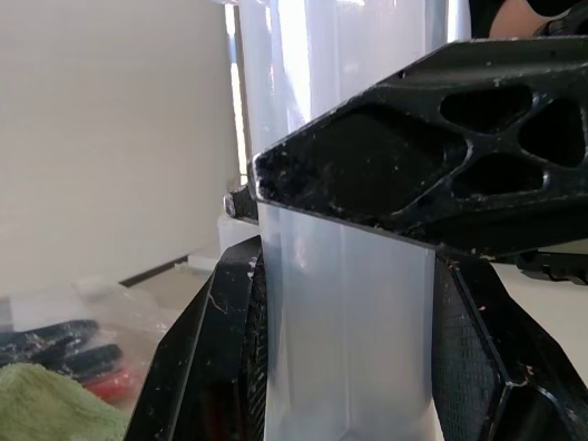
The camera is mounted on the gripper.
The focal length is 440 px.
Find the depth of point (x=312, y=1).
Answer: ~70mm
Need depth of point (x=344, y=89) from the camera.
Answer: ~71mm
Checking: how far is point (x=344, y=89) from point (x=374, y=45)?
Answer: ~9mm
What depth would a depth sensor at the camera report for point (x=127, y=342)?
Answer: ~385mm
Estimate the distance from the camera to point (x=385, y=345).
Answer: ~79mm
